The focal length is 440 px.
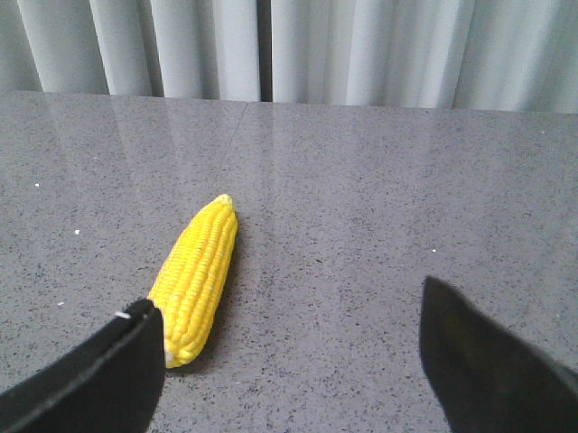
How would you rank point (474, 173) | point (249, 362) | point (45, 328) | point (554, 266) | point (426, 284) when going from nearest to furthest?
1. point (426, 284)
2. point (249, 362)
3. point (45, 328)
4. point (554, 266)
5. point (474, 173)

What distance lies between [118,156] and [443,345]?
1.671 ft

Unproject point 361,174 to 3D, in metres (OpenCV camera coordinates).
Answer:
(0.088, -0.037, 0.514)

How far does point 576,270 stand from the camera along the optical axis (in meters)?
0.387

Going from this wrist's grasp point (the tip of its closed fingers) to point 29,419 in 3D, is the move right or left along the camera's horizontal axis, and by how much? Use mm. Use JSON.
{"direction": "left", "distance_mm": 40}

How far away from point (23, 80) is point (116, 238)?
1.562 ft

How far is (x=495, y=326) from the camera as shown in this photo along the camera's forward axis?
0.092 meters

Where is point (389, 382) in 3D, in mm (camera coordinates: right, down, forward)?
(69, 117, 297)

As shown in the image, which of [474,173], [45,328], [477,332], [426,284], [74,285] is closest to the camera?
[477,332]

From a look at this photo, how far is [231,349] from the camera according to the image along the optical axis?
317 millimetres

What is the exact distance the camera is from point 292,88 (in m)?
0.693

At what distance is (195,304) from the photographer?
294 millimetres

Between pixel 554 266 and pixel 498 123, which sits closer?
pixel 554 266

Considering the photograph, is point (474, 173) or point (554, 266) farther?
point (474, 173)

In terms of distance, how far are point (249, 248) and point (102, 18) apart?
0.449 metres

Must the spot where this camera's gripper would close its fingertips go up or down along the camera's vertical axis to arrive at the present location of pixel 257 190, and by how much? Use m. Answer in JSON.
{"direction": "up", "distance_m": 0.049}

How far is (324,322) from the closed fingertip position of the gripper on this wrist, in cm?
22.9

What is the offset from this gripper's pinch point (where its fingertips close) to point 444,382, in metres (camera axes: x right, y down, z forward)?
(0.034, 0.009, -0.013)

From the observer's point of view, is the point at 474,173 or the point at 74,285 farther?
the point at 474,173

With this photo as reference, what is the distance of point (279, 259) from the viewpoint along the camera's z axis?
1.296 feet

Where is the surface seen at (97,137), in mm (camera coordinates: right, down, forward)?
(-247, -90, 585)

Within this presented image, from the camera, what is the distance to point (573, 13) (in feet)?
1.972

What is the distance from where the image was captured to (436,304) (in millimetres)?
106

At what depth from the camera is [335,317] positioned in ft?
1.118

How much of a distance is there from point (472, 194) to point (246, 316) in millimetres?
288

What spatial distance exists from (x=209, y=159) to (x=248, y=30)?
0.740 ft

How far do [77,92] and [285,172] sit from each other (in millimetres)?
424
